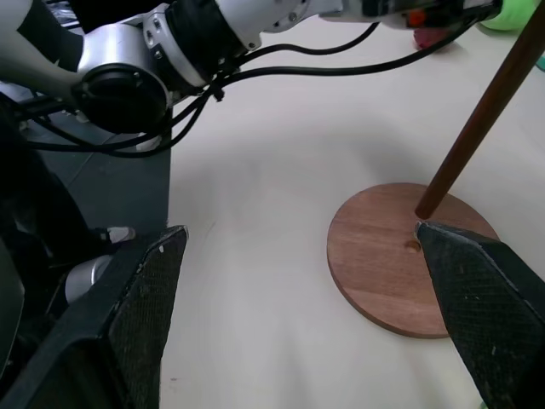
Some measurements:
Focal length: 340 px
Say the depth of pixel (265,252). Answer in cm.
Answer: 29 centimetres
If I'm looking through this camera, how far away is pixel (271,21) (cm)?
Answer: 23 centimetres
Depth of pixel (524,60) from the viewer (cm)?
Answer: 16 centimetres
